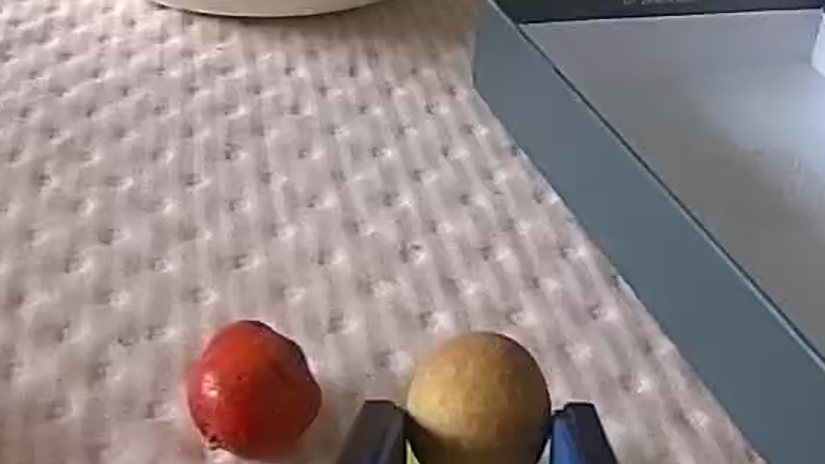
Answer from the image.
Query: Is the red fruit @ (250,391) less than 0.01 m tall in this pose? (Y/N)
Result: N
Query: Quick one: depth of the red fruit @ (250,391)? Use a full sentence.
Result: The red fruit @ (250,391) has a depth from the camera of 0.24 m.
